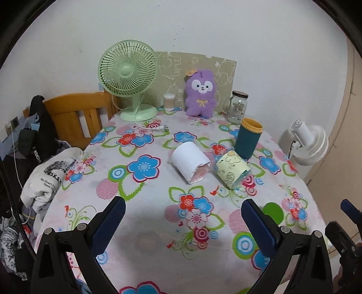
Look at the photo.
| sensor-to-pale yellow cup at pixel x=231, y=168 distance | 26.9 cm. |
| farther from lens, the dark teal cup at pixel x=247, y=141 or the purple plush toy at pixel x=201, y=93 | The purple plush toy. |
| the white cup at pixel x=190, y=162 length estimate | 9.0 cm. |
